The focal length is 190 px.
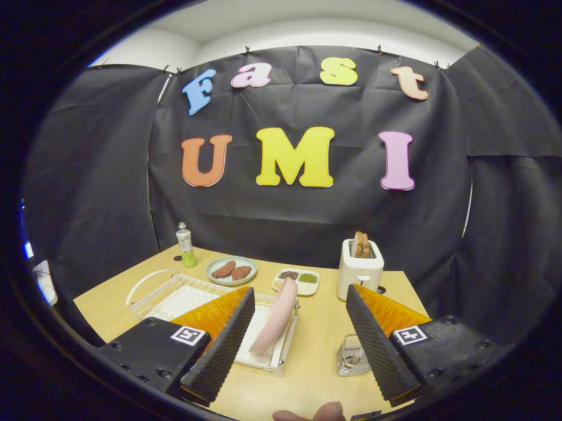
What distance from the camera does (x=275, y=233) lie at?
0.894 metres

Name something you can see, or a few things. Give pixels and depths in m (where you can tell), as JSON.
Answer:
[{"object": "pink plate", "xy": [276, 317]}, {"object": "wooden table", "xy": [321, 327], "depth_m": 0.393}, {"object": "wire basket", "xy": [351, 355]}, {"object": "white dish rack", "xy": [168, 295], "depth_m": 0.480}]

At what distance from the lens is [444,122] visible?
56.5cm

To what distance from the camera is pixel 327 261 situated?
866mm

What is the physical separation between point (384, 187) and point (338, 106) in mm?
489

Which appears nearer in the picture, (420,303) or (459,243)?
(420,303)

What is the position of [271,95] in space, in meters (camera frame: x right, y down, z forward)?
(-0.066, -0.658, 0.772)

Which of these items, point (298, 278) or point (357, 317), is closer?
point (357, 317)

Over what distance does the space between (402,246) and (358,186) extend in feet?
1.336

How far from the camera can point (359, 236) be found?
0.586 meters

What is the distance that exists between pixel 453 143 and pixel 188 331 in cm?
112.9

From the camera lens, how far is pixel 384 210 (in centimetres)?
76.2

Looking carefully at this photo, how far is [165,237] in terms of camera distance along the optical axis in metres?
1.029

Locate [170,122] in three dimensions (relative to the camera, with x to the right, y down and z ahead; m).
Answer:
(-0.697, -0.612, 0.873)

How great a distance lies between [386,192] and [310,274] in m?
0.525

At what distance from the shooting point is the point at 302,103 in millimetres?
756

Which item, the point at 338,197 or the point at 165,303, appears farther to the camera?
the point at 338,197

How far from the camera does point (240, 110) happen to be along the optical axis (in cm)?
81.6
